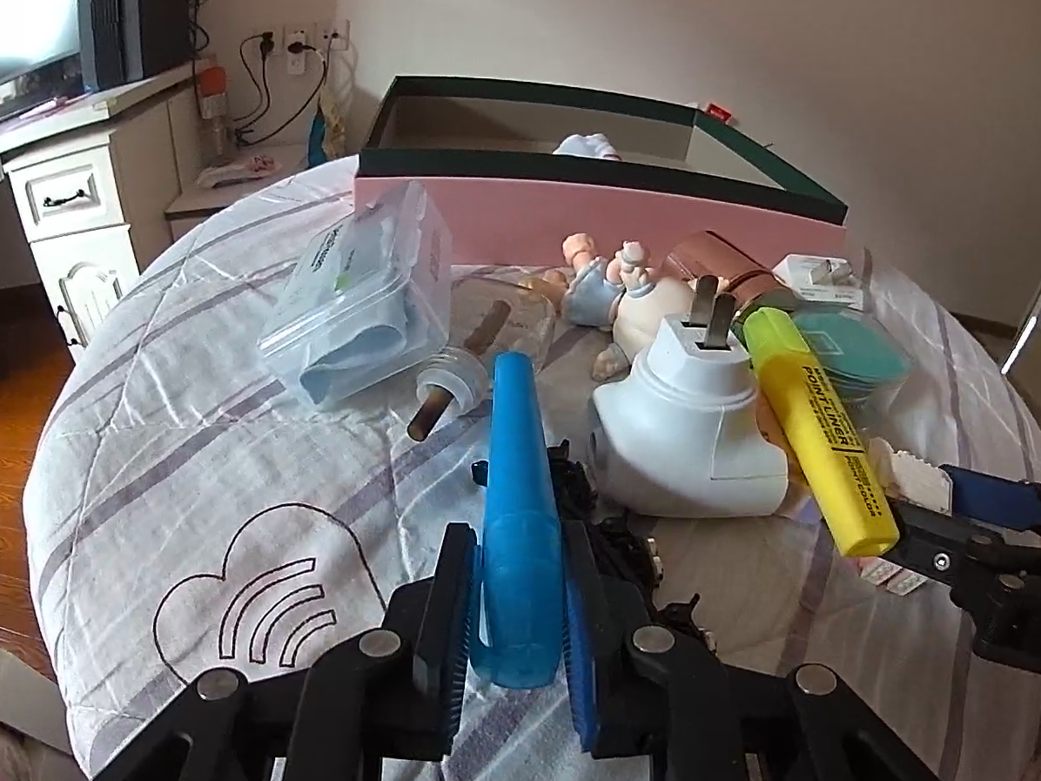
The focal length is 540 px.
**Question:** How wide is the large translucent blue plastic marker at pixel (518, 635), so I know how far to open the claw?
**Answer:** Around 1.6 cm, I'd say.

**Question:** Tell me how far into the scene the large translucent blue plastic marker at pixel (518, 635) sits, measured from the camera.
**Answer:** About 8.9 cm.

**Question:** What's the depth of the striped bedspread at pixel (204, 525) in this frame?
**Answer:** Approximately 13.4 cm.

